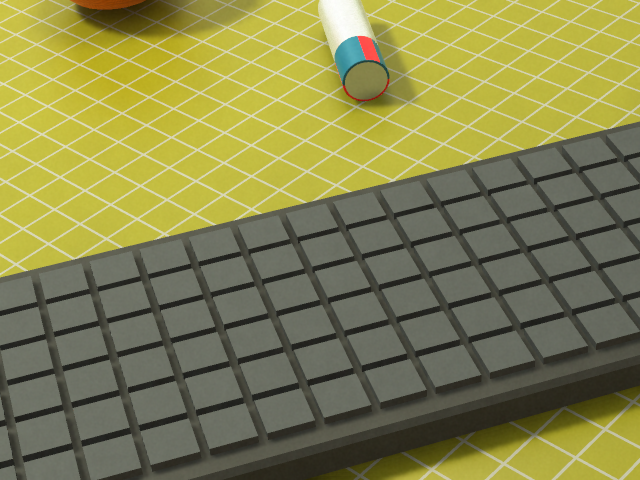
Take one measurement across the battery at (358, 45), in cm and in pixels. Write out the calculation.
True size ≈ 2.0 cm
Opposite edges: (332, 54), (375, 40)
Size in pixels = √((375 − 332)² + (54 − 40)²) = 45 px
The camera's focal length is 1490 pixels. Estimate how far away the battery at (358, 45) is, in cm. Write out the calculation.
Distance = focal length × true size ÷ size in pixels = 1490 × 2.0 ÷ 45 = 66.2 cm
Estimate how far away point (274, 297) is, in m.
0.527
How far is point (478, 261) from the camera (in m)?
0.536
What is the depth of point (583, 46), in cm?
67.9
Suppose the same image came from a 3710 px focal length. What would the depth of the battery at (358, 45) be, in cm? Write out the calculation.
Distance = focal length × true size ÷ size in pixels = 3710 × 2.0 ÷ 45 = 164.9 cm
